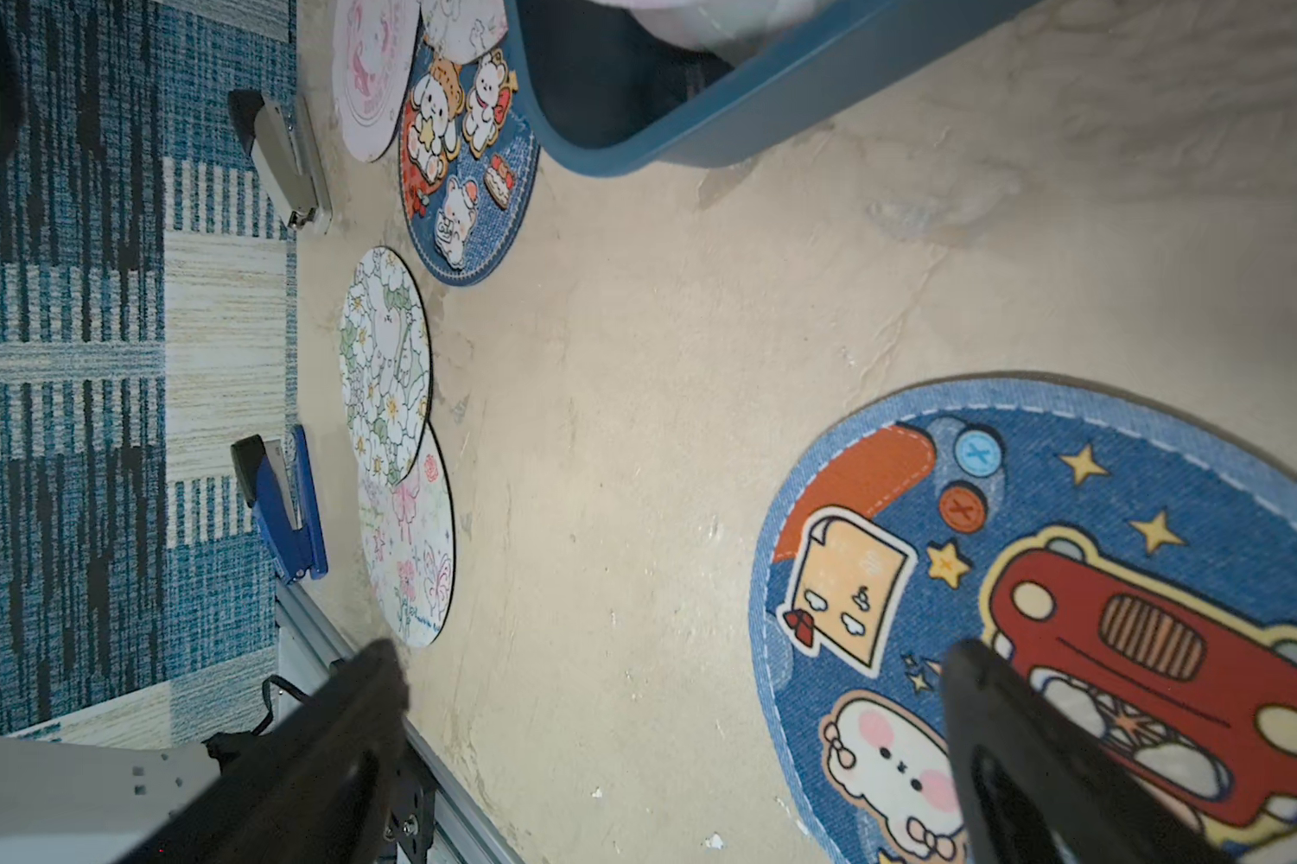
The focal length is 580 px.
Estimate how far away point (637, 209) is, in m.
0.273
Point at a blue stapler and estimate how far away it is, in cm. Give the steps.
Position in the image: (289, 521)
Edges: (267, 440), (294, 580)
Size in pixels = sqrt((294 - 267)**2 + (580 - 440)**2) = 143 px
True size ~ 13.7 cm
Depth = focal length * true size / size in pixels = 580 * 13.7 / 143 = 55.6 cm
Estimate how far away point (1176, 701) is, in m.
0.146
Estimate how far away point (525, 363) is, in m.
0.339
